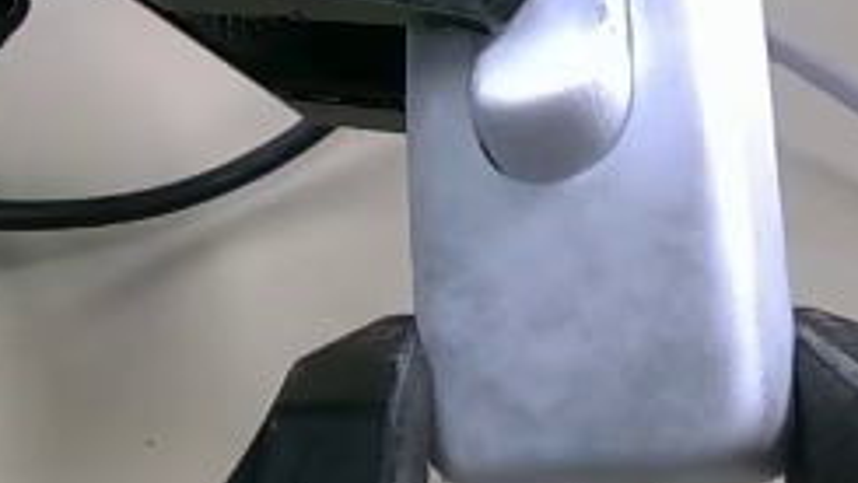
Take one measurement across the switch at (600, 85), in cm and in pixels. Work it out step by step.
Actual span ≈ 2.5 cm
Endpoints: (407, 103), (766, 71)
Apparent span = √((766 - 407)² + (103 - 71)²) = 360 px
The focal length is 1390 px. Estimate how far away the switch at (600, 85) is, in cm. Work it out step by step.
Depth = focal length · actual span / apparent span = 1390 · 2.5 / 360 = 9.7 cm
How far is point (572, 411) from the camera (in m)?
0.090
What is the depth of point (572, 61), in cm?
9.3
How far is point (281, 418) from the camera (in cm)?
8.4
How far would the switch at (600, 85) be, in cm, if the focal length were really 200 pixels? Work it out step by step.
Depth = focal length · actual span / apparent span = 200 · 2.5 / 360 = 1.4 cm
